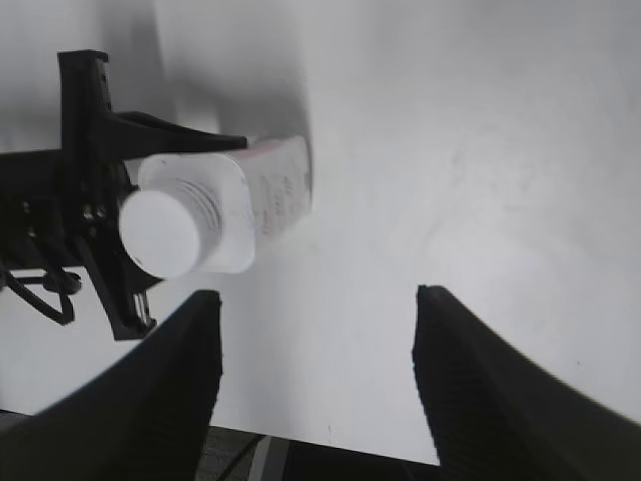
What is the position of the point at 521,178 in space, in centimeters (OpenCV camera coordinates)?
(11.0, -2.4, 27.5)

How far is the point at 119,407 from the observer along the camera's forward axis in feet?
0.235

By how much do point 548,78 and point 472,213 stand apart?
8.2 cm

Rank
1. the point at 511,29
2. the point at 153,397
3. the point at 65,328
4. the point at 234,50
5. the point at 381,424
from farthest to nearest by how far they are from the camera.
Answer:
the point at 65,328
the point at 381,424
the point at 234,50
the point at 511,29
the point at 153,397

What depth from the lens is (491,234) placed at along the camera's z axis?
0.290 meters

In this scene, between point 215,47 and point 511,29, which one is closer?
point 511,29

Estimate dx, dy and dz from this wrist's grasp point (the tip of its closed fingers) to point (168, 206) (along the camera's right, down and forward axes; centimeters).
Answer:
(-6.3, -3.2, 8.3)

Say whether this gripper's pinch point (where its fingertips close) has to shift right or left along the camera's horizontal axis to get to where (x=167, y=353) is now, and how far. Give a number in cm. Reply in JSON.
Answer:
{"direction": "left", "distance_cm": 2.6}

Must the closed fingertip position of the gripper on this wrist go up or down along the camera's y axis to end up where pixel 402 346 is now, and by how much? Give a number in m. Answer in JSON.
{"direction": "down", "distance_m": 0.058}

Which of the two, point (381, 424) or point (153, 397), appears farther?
point (381, 424)

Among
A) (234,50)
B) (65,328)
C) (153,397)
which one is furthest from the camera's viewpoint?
(65,328)

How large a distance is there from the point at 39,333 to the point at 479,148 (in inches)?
16.03

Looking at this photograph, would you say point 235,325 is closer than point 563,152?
No

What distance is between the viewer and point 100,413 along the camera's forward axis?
0.230ft

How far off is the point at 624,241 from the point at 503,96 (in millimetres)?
101

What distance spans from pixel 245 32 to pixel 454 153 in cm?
14.6

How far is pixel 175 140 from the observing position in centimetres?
25.9

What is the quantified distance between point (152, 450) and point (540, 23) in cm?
25.8

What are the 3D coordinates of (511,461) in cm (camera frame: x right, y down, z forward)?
(2.6, 3.3, 6.8)

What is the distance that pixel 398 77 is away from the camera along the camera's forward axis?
0.281 m

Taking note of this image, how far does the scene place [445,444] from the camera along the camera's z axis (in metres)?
0.100

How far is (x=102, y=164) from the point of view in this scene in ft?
0.874

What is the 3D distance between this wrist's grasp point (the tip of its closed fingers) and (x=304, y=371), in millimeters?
255

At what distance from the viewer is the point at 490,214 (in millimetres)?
286

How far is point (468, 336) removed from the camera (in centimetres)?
9.3

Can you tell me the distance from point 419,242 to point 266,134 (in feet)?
0.391

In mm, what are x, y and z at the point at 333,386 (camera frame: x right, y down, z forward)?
(7, 119, 358)
